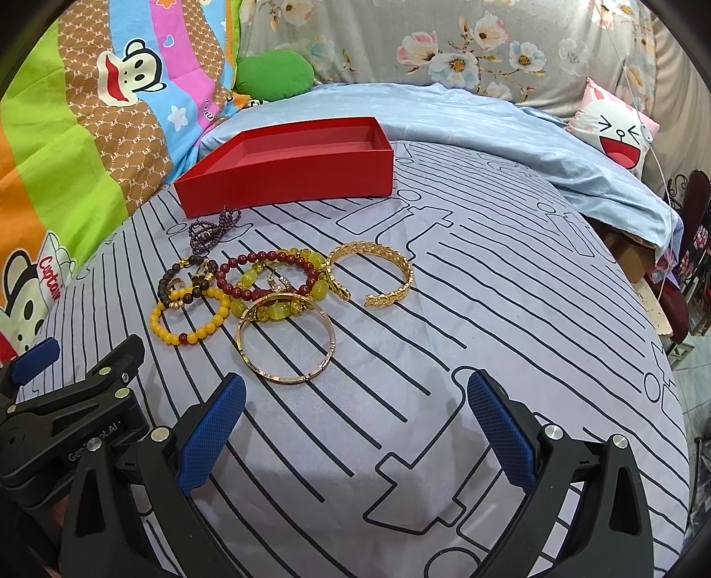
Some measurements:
Camera distance of the green cushion at (271, 74)? -> ~76.4 cm
Of the gold leaf cuff at (390, 262) and the light blue sheet at (511, 129), which is a longer way from the camera? -> the light blue sheet
Figure out whether pixel (188, 119) or pixel (478, 216) is nearer the camera. -> pixel (478, 216)
Please report how much more distance separates the camera from the empty red box at (289, 185) than from pixel (183, 389). -> ~12.0 cm
I want to know how far pixel (497, 356) is from the camera. -> ~14.2 cm
